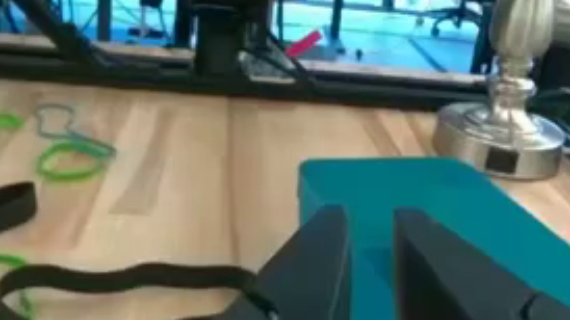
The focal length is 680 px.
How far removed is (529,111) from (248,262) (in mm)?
432

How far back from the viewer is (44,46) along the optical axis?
31.33 inches

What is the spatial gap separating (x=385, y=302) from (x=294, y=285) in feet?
0.84

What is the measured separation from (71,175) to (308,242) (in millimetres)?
478

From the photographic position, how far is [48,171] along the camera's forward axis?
1.778 feet

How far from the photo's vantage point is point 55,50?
0.78 metres

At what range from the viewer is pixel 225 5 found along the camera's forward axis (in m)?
0.72

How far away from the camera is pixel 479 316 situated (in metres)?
0.07

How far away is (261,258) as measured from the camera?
45.7 cm

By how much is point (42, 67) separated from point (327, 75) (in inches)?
12.66

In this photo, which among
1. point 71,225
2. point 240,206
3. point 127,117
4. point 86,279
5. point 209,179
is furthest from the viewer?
point 127,117

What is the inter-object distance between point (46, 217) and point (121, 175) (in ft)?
0.27

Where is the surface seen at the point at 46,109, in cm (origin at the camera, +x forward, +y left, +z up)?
(66.7, 23.0, 5.0)

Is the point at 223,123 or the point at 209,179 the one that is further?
the point at 223,123

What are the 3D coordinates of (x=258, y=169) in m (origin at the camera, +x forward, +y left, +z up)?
(0.589, 0.022, -0.007)

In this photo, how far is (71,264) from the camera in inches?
16.84

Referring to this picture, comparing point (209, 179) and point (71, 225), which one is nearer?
point (71, 225)

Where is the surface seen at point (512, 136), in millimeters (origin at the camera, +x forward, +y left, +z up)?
(635, -218, 23)

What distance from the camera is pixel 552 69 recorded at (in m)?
1.30

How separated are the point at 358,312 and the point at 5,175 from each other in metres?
0.31

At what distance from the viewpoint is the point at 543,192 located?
0.60 metres

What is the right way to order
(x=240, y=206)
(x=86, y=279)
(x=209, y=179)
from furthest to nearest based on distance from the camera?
(x=209, y=179) > (x=240, y=206) > (x=86, y=279)
